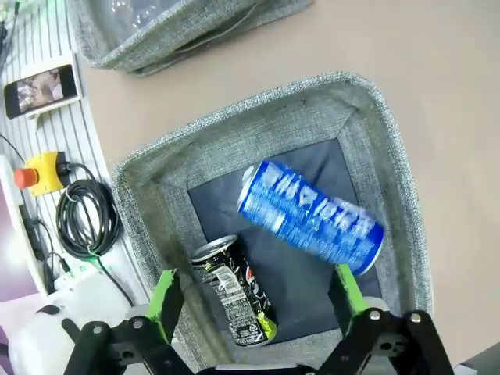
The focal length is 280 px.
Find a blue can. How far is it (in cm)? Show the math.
Location: (311, 217)
Endpoints: (294, 246), (323, 193)
Apparent span = sqrt((323 - 294)^2 + (246 - 193)^2) = 60 px
Physical span: about 5.1 cm
Distance from the camera = focal length * physical span / apparent span = 280 * 5.1 / 60 = 23.8 cm
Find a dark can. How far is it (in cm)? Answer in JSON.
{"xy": [233, 290], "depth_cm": 25.2}
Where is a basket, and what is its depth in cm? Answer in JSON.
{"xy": [233, 133], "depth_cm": 26.0}
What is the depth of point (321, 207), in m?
0.22
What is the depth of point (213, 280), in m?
0.25
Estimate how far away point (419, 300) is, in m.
0.20
